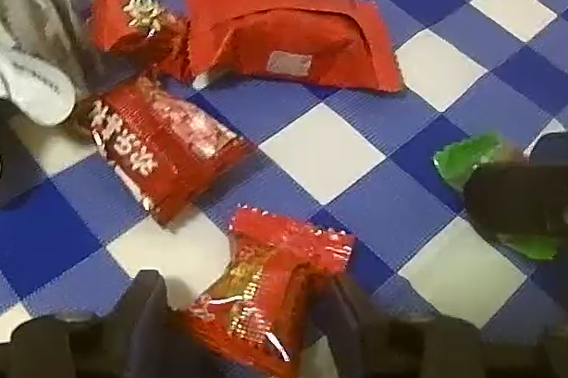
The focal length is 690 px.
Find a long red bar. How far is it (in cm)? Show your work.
Position in the image: (157, 144)
Opposite edges: (120, 174), (195, 105)
Size in the image = √((195 − 120)² + (174 − 105)²) = 102 px
True size ≈ 2.8 cm
Depth = focal length × true size / size in the image = 690 × 2.8 / 102 = 18.9 cm
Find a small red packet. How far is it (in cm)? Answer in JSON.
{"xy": [134, 15], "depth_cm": 20.7}
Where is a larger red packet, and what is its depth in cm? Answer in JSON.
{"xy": [296, 29], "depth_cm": 21.0}
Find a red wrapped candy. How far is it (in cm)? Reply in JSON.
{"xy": [268, 287], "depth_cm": 15.4}
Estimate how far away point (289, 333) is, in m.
0.151
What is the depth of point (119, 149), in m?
0.188
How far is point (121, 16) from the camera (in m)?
0.206
